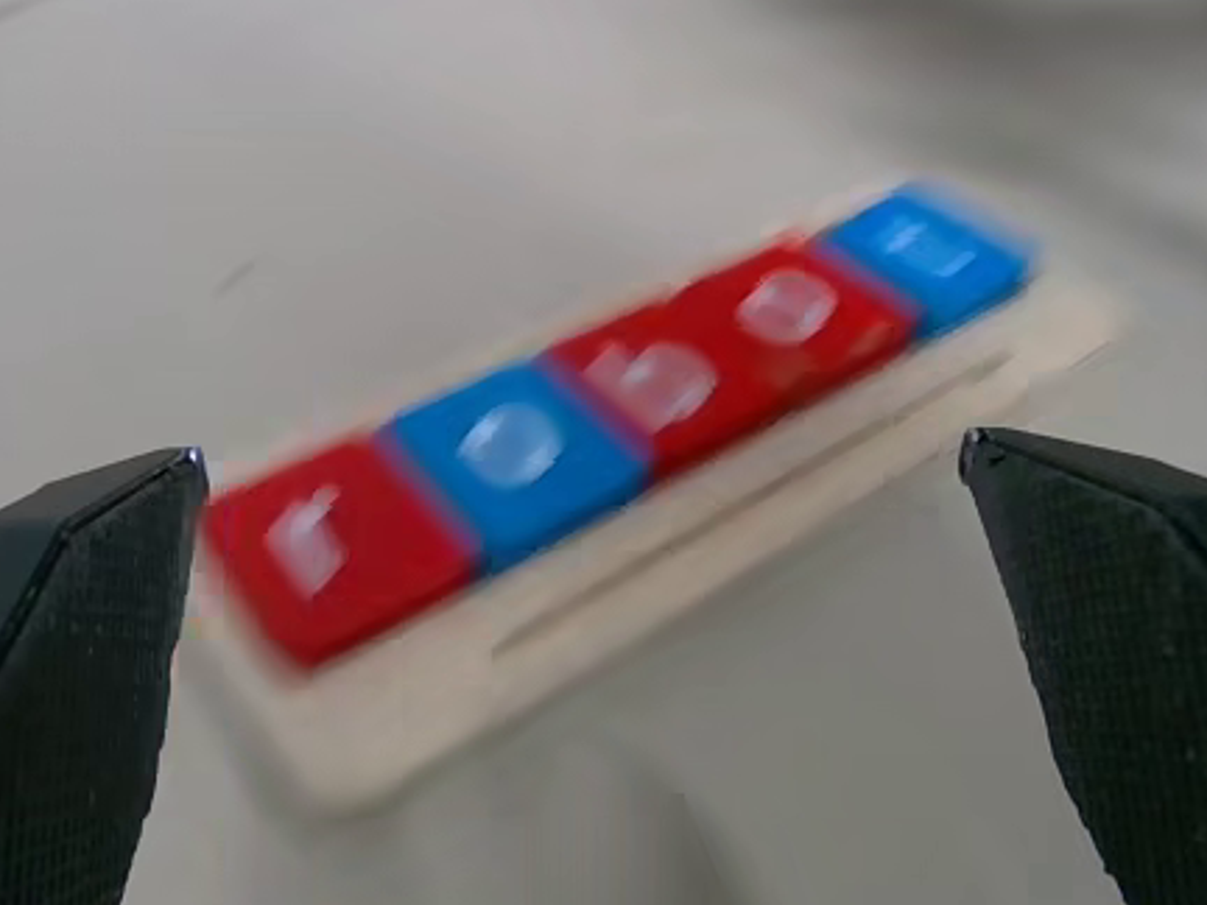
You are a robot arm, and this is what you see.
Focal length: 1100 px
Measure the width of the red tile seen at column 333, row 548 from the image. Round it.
My estimate is 0.03 meters.
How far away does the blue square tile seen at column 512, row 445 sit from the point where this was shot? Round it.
Somewhere near 0.17 meters.
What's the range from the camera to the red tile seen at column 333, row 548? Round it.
Its depth is about 0.16 meters.
